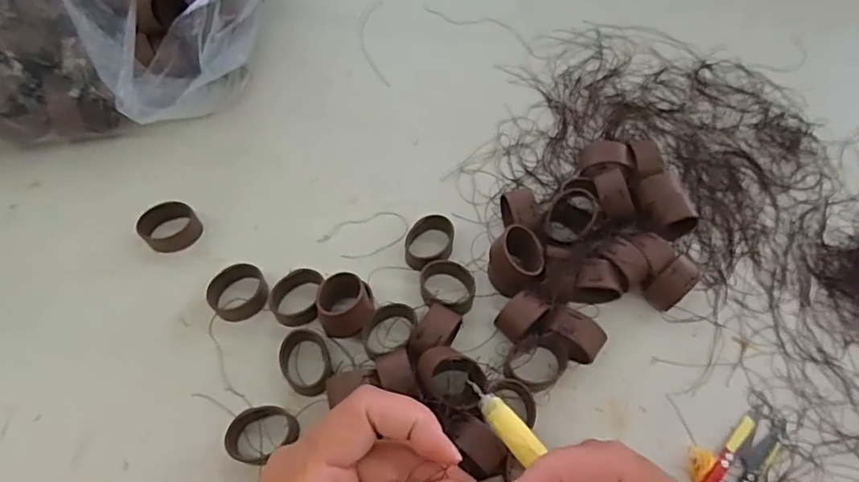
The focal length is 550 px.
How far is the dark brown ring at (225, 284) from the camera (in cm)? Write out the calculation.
Edges: (206, 292), (268, 292)
Physical size ~ 3.8 cm
Size in the image = 268 - 206 = 62 px
Depth = focal length * physical size / size in the image = 550 * 3.8 / 62 = 33.7 cm
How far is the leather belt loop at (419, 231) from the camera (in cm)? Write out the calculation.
Edges: (420, 217), (420, 270)
Physical size ~ 3.4 cm
Size in the image = 270 - 217 = 53 px
Depth = focal length * physical size / size in the image = 550 * 3.4 / 53 = 35.3 cm
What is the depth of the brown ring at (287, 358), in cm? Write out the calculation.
Edges: (306, 328), (306, 396)
Physical size ~ 3.9 cm
Size in the image = 396 - 328 = 68 px
Depth = focal length * physical size / size in the image = 550 * 3.9 / 68 = 31.5 cm
